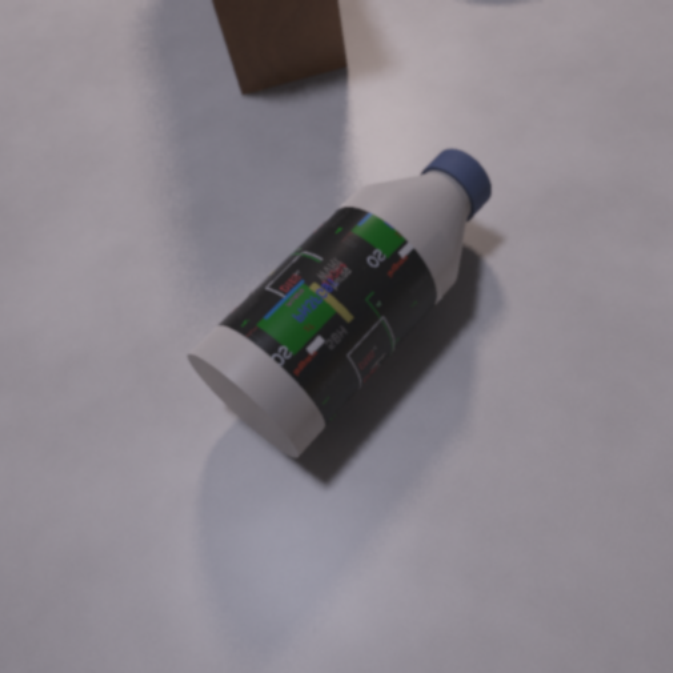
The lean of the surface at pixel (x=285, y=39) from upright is 0 degrees.
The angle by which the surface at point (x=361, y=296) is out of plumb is 54 degrees.
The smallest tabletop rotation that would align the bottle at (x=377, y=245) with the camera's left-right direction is 49 degrees.
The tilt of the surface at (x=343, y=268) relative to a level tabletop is 11 degrees.
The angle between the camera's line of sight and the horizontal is 58 degrees.
